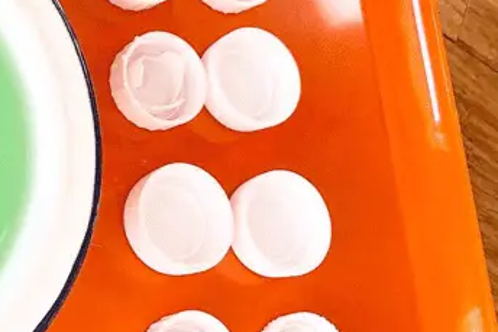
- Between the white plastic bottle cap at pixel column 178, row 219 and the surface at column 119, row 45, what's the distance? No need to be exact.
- Approximately 0.07 metres.
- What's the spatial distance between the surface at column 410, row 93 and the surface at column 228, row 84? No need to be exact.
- Straight line: 0.08 metres.
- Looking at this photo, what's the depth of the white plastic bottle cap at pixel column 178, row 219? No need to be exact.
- That's 0.58 metres.
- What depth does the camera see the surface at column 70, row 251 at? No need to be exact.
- About 0.54 metres from the camera.
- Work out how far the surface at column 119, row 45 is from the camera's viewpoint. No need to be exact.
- About 0.60 metres.
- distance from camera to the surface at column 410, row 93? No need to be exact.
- 0.63 metres, roughly.
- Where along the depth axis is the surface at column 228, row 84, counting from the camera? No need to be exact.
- About 0.60 metres from the camera.
